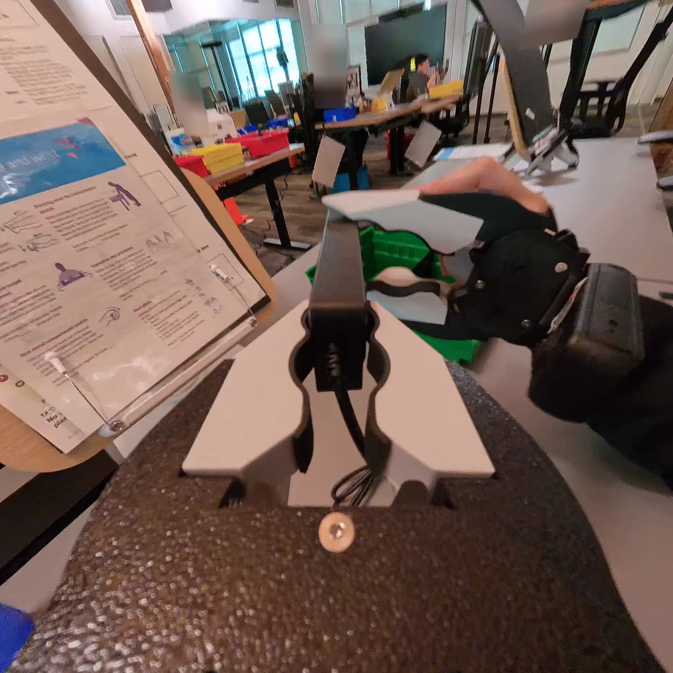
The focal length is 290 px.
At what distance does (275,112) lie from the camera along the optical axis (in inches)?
194.81

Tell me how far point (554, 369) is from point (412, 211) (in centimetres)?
11.2

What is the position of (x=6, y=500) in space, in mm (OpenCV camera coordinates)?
(-421, 208, 377)

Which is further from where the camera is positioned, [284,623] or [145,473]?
[145,473]

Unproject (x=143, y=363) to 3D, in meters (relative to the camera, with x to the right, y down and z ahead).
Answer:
(-0.219, 0.030, 0.330)

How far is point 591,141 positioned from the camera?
1251 millimetres

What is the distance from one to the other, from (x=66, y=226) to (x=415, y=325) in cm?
36.8

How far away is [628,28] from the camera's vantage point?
4.551 meters

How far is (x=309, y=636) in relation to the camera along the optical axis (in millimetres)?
40

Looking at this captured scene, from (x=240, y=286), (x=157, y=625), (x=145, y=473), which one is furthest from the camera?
(x=240, y=286)

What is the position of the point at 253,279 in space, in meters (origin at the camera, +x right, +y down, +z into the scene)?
(-0.123, -0.087, 0.434)

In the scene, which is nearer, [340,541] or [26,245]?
[340,541]

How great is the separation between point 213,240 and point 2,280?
0.681ft

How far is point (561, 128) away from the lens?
96.2 centimetres

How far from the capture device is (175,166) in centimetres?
37.8

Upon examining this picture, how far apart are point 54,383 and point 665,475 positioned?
60.6 centimetres

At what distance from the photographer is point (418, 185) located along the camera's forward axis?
44.09 inches

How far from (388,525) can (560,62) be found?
7.080 metres

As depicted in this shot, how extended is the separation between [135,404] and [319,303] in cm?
30.7

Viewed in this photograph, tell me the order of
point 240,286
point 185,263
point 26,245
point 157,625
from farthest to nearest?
1. point 240,286
2. point 185,263
3. point 26,245
4. point 157,625

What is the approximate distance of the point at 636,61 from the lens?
1.947m

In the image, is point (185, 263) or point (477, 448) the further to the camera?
point (185, 263)

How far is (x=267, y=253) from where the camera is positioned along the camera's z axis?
263.2 cm
